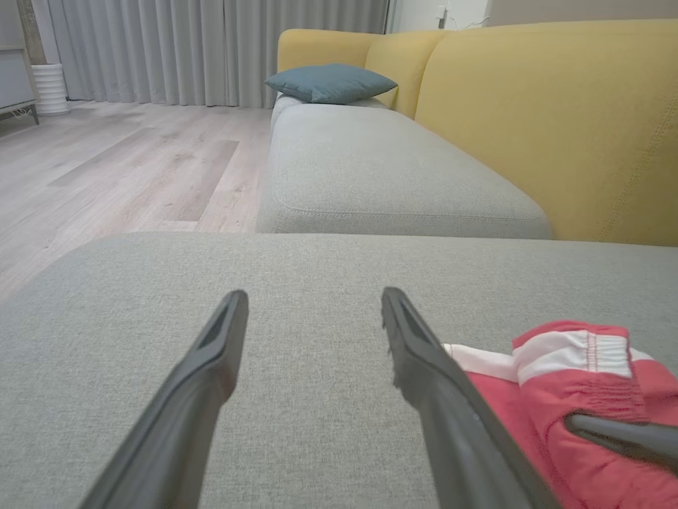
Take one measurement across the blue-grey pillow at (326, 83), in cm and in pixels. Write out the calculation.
Physical size ≈ 63.5 cm
Endpoints: (266, 83), (395, 83)
Size in the image = 395 - 266 = 129 px
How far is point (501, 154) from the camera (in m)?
0.87
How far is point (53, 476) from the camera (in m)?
0.18
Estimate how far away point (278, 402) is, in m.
0.22
